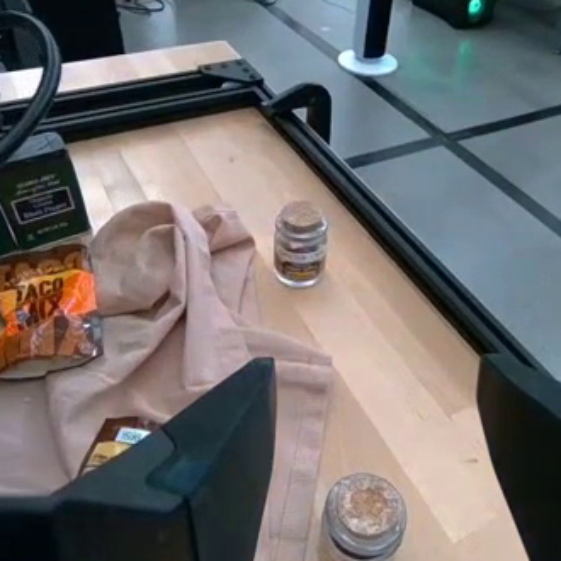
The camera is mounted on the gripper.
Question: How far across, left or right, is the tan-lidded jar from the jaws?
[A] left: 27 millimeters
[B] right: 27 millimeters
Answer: [A] left: 27 millimeters

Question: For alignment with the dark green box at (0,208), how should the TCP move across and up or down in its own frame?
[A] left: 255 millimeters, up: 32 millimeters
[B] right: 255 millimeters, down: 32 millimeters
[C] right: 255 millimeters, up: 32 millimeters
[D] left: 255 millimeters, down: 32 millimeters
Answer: [D] left: 255 millimeters, down: 32 millimeters

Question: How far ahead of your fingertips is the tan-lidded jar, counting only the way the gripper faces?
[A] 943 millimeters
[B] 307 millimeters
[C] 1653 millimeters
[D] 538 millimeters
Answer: [B] 307 millimeters

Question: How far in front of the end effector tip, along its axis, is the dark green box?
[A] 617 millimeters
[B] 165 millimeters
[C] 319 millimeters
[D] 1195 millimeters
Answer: [C] 319 millimeters

